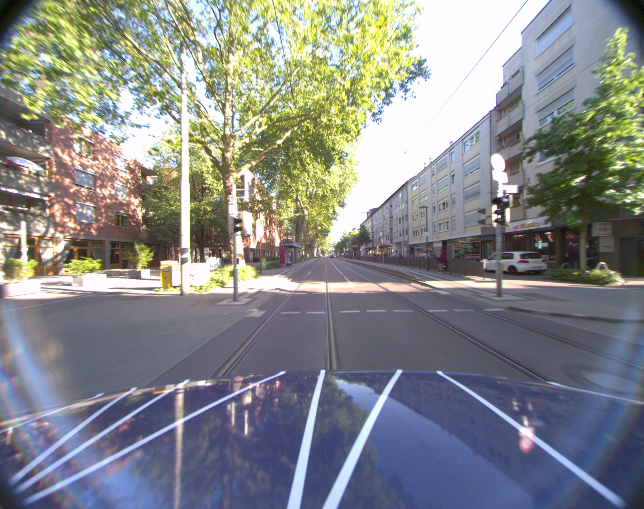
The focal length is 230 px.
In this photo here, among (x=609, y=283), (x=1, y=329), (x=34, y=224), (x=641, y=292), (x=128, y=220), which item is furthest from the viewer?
(x=128, y=220)

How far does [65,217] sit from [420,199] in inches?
1699

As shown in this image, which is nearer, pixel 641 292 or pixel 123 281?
pixel 641 292

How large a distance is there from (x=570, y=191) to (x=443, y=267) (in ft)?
20.7

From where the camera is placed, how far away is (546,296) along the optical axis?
7848mm

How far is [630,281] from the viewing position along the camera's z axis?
10758 mm

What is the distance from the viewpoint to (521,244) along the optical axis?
21086 mm

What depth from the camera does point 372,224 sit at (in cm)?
7880

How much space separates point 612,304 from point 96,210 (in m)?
34.2

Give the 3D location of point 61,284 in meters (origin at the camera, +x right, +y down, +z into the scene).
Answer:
(-15.38, 1.62, 13.28)

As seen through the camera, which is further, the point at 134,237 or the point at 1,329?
the point at 134,237

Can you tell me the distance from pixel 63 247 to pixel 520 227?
118 ft

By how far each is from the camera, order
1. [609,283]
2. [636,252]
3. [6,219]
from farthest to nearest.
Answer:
[6,219] > [636,252] > [609,283]

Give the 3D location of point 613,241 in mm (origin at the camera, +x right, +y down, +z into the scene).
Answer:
(16222, -859, 12655)

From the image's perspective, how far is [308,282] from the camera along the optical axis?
13.5 meters

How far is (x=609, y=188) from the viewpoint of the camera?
9.50 m

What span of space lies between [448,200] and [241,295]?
29794mm

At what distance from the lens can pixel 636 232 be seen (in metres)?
12.2

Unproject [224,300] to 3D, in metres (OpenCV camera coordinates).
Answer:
(-3.66, 1.61, 8.40)

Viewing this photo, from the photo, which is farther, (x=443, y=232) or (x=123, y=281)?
(x=443, y=232)

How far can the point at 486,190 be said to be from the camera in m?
22.5

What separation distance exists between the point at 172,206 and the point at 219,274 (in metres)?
21.0

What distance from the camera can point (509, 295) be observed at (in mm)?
8193
